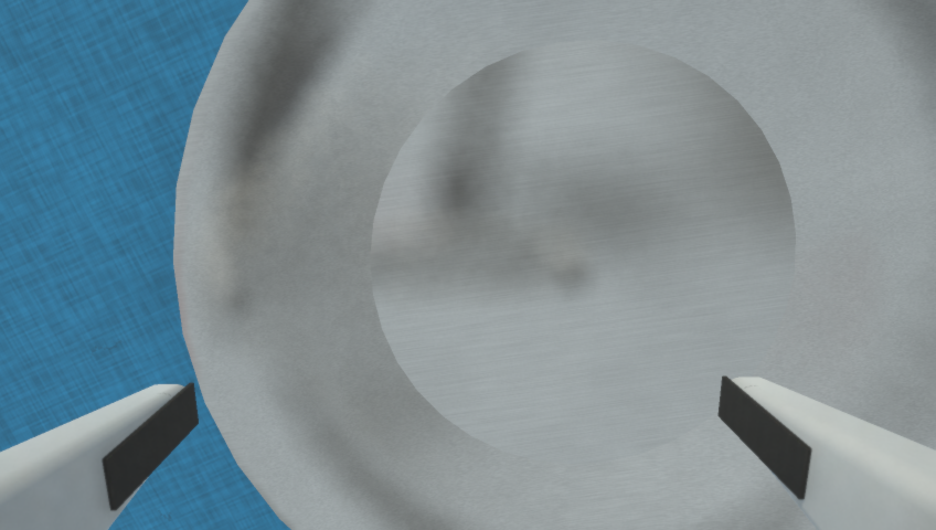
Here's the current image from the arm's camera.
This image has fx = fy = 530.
How far is the plate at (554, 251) from the end of the gripper fingers? Answer in mm. Format: JSON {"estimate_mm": 76}
Is the target, the point at (578, 149), left or right of where the fingers are? Format: JSON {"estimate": "right"}
i need the depth for the point at (578, 149)
Answer in mm. Format: JSON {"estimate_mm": 161}
What lateral correction lines the TCP up with the point at (735, 159)? Answer in mm. Format: JSON Count right as positive. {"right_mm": 85}
Estimate the sideways and vertical offset of the point at (235, 141) from the gripper's line of sight. Answer in mm. Format: JSON Count right and up as positive. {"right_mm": -60, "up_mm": 49}
How far is it, along the gripper's heading, from the fingertips to the point at (235, 141)? Answer in mm. Format: JSON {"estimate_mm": 54}
